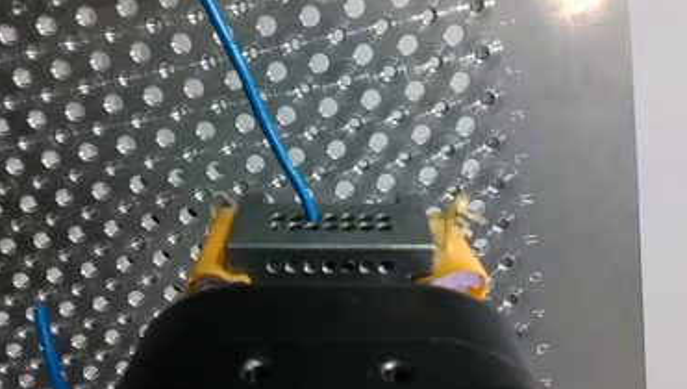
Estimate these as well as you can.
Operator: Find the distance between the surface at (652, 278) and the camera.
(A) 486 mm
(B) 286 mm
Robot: (B)
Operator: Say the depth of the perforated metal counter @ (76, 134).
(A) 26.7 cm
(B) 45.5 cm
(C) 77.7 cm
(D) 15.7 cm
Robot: (A)
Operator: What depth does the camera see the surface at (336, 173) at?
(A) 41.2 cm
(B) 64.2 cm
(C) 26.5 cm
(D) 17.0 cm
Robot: (C)
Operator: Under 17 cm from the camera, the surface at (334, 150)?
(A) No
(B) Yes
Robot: (A)
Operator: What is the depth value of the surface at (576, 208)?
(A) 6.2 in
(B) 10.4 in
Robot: (B)
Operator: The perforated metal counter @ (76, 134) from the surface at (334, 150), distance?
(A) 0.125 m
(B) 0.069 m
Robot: (A)
